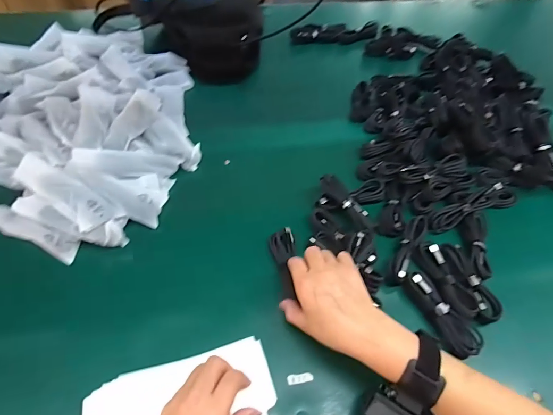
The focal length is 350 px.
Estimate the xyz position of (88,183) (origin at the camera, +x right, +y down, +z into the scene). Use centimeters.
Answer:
(-26.8, -3.4, 48.9)

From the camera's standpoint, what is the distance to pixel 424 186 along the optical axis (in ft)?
1.749

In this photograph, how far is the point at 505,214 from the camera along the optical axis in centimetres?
89.6

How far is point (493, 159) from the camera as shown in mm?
592

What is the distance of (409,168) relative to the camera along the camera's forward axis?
0.548 meters

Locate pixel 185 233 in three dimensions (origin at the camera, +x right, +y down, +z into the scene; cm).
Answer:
(-15.6, 4.4, 59.1)

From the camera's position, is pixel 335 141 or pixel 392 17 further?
pixel 392 17

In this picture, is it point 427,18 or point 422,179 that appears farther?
point 427,18

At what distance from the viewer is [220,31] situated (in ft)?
2.317

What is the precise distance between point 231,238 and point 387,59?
23.33 inches

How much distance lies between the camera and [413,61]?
0.816 metres

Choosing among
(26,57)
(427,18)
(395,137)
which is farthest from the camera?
(427,18)

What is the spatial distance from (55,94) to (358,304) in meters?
0.603

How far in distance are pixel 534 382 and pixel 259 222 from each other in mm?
798

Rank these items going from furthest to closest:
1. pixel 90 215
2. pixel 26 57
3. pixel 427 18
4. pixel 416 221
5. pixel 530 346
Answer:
pixel 427 18
pixel 530 346
pixel 26 57
pixel 416 221
pixel 90 215

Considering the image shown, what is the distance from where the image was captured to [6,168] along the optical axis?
53.2 cm

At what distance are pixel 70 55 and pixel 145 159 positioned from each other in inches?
11.97

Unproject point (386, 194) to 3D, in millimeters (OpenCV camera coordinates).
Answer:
(179, -21, 564)

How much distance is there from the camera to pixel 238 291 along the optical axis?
61.0 centimetres

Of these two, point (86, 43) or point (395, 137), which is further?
point (86, 43)

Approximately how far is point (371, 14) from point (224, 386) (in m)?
2.518

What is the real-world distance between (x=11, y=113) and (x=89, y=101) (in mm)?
148

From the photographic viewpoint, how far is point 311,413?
0.375 meters
